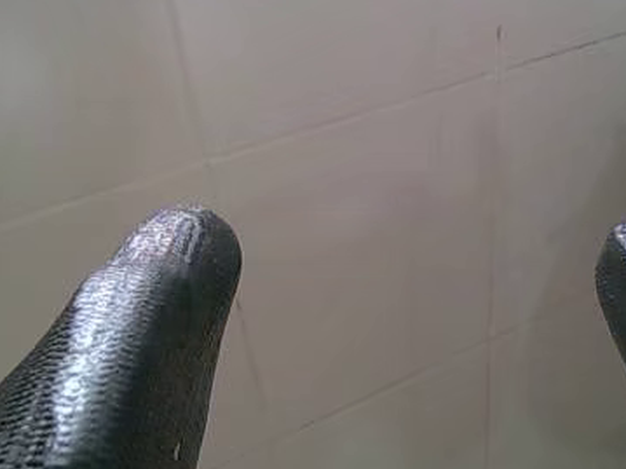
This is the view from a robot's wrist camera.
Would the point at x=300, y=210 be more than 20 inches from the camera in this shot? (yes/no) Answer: no
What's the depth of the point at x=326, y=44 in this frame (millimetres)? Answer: 374 millimetres
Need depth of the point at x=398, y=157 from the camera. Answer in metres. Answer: 0.437 metres
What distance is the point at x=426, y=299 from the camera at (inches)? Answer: 20.4 inches
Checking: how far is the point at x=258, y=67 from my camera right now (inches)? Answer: 14.4 inches
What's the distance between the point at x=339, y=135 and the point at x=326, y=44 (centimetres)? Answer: 5.7 centimetres
